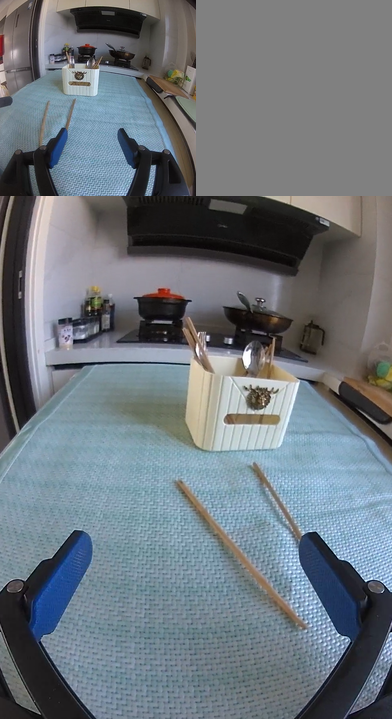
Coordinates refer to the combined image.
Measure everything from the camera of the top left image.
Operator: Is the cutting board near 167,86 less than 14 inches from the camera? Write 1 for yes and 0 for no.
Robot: 0
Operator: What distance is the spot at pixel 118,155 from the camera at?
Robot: ~7.1 inches
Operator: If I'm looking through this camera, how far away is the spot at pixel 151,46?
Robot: ~38.7 inches
